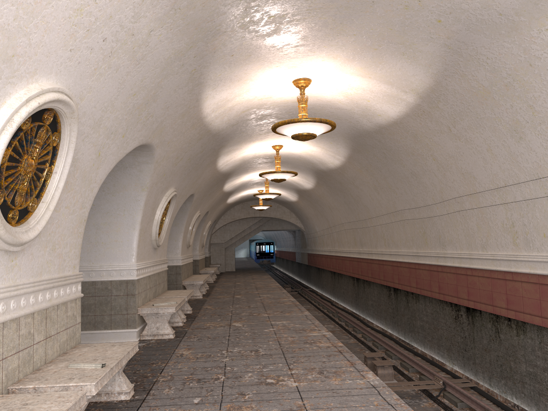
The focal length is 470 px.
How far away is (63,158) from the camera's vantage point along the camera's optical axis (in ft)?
12.7

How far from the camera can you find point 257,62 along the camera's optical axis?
6.32 m

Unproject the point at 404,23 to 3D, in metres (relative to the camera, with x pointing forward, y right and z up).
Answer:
(5.33, 1.46, 2.05)

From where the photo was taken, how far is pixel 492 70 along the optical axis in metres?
5.38

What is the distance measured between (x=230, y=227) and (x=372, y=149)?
17953 millimetres

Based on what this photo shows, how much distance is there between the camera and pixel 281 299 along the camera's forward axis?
504 inches

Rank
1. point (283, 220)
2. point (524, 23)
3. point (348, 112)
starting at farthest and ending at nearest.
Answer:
point (283, 220), point (348, 112), point (524, 23)

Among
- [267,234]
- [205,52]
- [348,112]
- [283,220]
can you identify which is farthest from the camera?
[267,234]

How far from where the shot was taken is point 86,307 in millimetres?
7546

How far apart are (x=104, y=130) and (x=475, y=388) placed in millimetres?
6893

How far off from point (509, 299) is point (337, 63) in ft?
13.9

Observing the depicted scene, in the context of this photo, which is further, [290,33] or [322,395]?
[290,33]

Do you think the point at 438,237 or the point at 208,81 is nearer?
the point at 208,81

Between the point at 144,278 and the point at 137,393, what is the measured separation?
3.64m

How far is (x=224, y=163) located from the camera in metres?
12.3

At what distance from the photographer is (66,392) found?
10.5 ft

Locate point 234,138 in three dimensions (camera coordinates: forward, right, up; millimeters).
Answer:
(10138, -840, 1435)

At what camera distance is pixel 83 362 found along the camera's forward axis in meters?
4.05

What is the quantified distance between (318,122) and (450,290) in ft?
14.1

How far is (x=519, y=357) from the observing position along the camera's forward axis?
6889 millimetres

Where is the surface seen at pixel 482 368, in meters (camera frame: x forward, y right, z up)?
(7.94, 3.50, -2.74)

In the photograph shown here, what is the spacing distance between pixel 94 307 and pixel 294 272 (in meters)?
27.9

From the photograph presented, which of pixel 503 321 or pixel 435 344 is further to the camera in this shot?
pixel 435 344
